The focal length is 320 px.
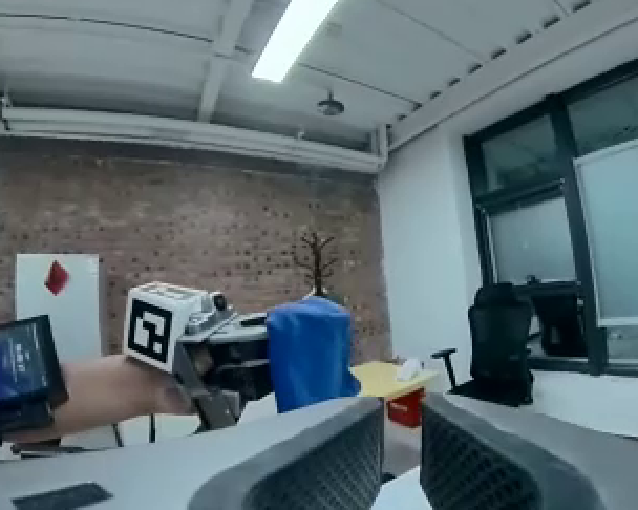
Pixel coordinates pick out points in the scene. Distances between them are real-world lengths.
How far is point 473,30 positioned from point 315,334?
247.9cm

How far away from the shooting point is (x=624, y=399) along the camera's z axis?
4.585ft

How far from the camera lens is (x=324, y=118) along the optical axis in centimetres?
313.3

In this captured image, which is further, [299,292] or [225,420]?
[299,292]

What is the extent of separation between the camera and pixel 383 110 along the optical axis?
2.975 meters

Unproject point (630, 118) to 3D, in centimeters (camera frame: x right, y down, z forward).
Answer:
(223.8, -103.4, 150.3)

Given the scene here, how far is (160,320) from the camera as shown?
29.7 cm

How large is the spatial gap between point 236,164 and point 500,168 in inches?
99.56

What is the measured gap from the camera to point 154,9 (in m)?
1.663

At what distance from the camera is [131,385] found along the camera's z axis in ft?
0.982

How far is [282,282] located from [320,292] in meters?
0.393

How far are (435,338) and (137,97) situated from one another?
3511mm

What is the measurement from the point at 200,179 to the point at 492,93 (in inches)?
104.43

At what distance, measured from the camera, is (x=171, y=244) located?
2720 mm

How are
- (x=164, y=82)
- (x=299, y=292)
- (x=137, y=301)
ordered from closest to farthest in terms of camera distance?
(x=137, y=301)
(x=164, y=82)
(x=299, y=292)

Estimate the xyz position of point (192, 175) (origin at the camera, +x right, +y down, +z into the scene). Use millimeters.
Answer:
(-1160, -701, 2853)

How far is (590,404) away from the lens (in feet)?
5.234

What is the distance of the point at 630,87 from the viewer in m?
1.458

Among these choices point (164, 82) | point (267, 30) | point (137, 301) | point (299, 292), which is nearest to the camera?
point (137, 301)

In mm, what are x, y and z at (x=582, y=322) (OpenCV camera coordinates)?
(1930, 539, 1826)

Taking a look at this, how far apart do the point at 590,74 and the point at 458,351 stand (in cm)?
259.9

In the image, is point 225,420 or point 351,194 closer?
point 225,420

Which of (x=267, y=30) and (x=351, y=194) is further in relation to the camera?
(x=351, y=194)
